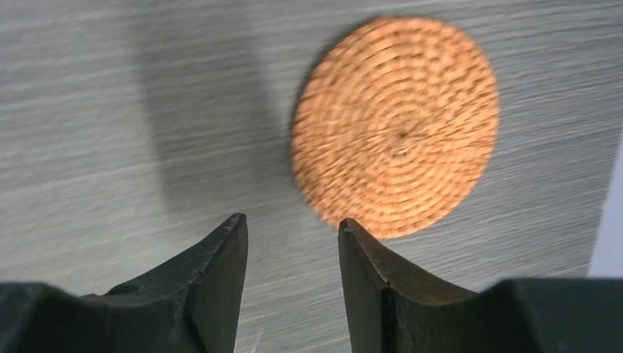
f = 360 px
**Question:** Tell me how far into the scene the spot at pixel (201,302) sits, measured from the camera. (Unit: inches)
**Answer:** It's 3.2 inches away.

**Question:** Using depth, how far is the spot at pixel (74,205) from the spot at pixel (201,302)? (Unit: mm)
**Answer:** Just about 102 millimetres.

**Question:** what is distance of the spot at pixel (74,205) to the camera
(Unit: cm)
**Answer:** The camera is 14.7 centimetres from the spot at pixel (74,205).

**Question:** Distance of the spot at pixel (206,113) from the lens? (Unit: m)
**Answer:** Looks like 0.150 metres.

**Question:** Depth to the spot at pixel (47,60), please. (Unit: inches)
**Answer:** About 5.0 inches.

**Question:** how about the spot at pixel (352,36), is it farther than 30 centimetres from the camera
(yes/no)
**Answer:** no

